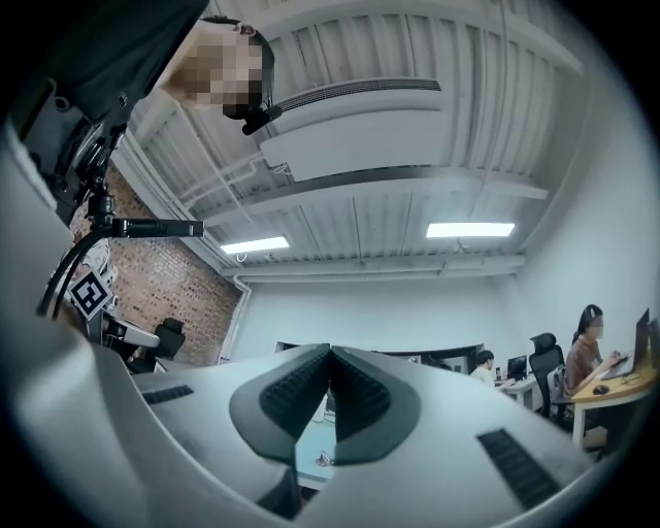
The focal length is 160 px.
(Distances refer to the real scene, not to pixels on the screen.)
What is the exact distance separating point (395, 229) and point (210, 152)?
257.7 centimetres

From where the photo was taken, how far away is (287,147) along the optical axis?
111.9cm

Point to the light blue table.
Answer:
(308, 454)

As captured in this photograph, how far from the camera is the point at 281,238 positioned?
172.5 centimetres

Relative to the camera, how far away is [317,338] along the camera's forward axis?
237.3cm

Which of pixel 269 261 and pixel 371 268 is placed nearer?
pixel 371 268

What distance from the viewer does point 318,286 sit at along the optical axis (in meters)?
2.906

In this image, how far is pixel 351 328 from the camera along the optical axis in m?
2.346

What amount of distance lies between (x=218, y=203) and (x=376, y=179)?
2.195m

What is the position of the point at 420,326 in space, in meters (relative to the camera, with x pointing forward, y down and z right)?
(2.078, 0.972, 1.358)

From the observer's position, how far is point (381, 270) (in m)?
2.072

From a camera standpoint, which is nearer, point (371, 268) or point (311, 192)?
point (311, 192)

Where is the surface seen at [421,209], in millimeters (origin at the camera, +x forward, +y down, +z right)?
(1778, -673, 1160)

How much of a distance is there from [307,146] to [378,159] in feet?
1.966

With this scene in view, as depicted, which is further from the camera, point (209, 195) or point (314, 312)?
point (314, 312)

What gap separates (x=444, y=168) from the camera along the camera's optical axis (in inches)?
49.43

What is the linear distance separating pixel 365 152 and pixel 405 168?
1.814ft

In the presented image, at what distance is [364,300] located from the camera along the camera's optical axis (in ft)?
8.326
